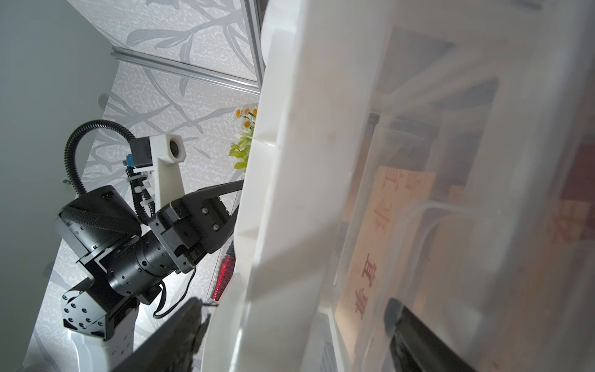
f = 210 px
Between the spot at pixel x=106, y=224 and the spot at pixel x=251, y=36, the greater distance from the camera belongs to the spot at pixel x=251, y=36.
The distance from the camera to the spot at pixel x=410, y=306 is 107 millimetres.
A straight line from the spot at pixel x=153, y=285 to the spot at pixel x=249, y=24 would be 493 millimetres long.
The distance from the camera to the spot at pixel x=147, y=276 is 243 millimetres.
